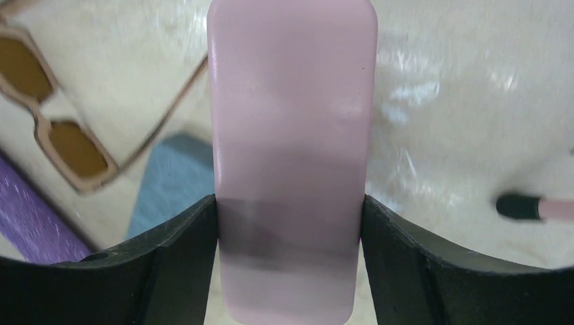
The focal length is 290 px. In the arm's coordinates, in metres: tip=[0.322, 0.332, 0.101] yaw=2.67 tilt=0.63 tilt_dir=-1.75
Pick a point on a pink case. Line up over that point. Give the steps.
Pink case: pixel (294, 47)
Spot straight below the gripper: (288, 218)
Offset right in the picture ~ 0.008 m
Offset up in the picture ~ 0.077 m
Picture right, in the arm's axes = (cos(yaw), sin(yaw)) = (cos(2.67), sin(2.67)) = (-0.891, 0.454)
Picture up, in the arm's axes = (-sin(yaw), cos(yaw)) = (-0.454, -0.891)
Move = offset right * picture right + offset up * picture up = 0.008 * (-0.891, 0.454) + 0.077 * (-0.454, -0.891) = (-0.042, -0.065) m
Target = tip + move = (0.322, 0.332) + (-0.042, -0.065) = (0.280, 0.267) m
Length of the move = sqrt((-0.042)**2 + (-0.065)**2) = 0.077 m
Lined up before the move (within 0.02 m)? 0.077 >= 0.02, so no
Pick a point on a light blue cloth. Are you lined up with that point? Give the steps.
Light blue cloth: pixel (178, 182)
Spot straight below the gripper: (288, 218)
Offset right in the picture ~ -0.094 m
Offset up in the picture ~ 0.000 m
Picture right, in the arm's axes = (cos(yaw), sin(yaw)) = (cos(2.67), sin(2.67)) = (-0.891, 0.454)
Picture up, in the arm's axes = (-sin(yaw), cos(yaw)) = (-0.454, -0.891)
Move = offset right * picture right + offset up * picture up = -0.094 * (-0.891, 0.454) + 0.000 * (-0.454, -0.891) = (0.084, -0.043) m
Target = tip + move = (0.322, 0.332) + (0.084, -0.043) = (0.406, 0.289) m
Length of the move = sqrt(0.084**2 + (-0.043)**2) = 0.094 m
Lined up (within 0.02 m)? 0.094 >= 0.02, so no
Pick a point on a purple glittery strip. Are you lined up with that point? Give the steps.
Purple glittery strip: pixel (42, 237)
Spot straight below the gripper: (288, 218)
Offset right in the picture ~ -0.247 m
Offset up in the picture ~ -0.064 m
Picture right, in the arm's axes = (cos(yaw), sin(yaw)) = (cos(2.67), sin(2.67)) = (-0.891, 0.454)
Picture up, in the arm's axes = (-sin(yaw), cos(yaw)) = (-0.454, -0.891)
Move = offset right * picture right + offset up * picture up = -0.247 * (-0.891, 0.454) + (-0.064) * (-0.454, -0.891) = (0.249, -0.055) m
Target = tip + move = (0.322, 0.332) + (0.249, -0.055) = (0.571, 0.277) m
Length of the move = sqrt(0.249**2 + (-0.055)**2) = 0.255 m
Lined up (within 0.02 m)? 0.255 >= 0.02, so no
